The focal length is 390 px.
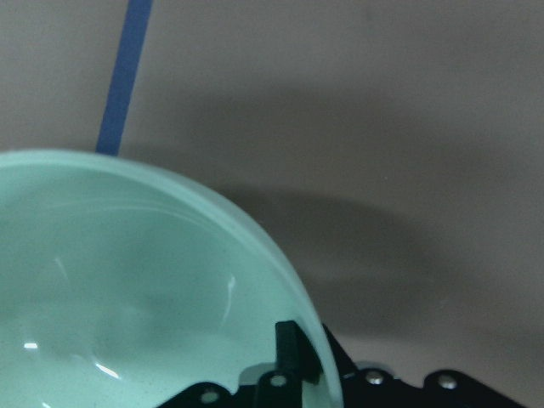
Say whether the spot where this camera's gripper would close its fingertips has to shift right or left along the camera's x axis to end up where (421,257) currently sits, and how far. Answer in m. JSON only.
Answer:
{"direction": "right", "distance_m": 0.051}

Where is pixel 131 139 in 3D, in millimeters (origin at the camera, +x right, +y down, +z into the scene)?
(-61, -28, 168)

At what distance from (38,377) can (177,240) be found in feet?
0.290

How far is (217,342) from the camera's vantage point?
17.8cm

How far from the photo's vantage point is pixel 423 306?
0.173 m

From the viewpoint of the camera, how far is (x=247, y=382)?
114 millimetres

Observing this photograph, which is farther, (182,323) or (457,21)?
(182,323)

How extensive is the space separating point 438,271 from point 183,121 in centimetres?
12.6

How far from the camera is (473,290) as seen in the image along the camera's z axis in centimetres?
17.0

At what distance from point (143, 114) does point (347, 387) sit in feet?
0.425

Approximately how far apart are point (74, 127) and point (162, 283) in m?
0.077

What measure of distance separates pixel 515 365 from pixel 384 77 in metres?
0.139

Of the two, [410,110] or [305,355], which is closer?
[305,355]

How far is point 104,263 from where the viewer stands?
0.575 ft

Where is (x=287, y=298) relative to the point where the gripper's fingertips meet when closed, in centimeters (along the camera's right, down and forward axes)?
(-0.7, -1.9, 0.2)

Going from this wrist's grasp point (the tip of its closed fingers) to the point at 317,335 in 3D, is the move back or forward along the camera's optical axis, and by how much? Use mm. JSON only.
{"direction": "back", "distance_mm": 18}

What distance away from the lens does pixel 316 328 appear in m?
0.148

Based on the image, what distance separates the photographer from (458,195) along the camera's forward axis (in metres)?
0.164

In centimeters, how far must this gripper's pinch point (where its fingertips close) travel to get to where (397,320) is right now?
4.5

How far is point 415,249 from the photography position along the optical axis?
0.554ft

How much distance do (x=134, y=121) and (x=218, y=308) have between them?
0.089 meters

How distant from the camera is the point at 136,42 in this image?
16.1 centimetres

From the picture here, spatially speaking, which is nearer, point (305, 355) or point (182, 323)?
point (305, 355)

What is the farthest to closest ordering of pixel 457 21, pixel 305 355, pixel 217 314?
pixel 217 314
pixel 457 21
pixel 305 355

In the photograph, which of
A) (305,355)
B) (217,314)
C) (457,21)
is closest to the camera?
(305,355)

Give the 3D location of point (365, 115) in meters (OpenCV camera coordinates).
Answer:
(0.037, -0.037, 0.161)

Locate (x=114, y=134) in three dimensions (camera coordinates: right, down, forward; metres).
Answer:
(-0.068, -0.030, 0.168)
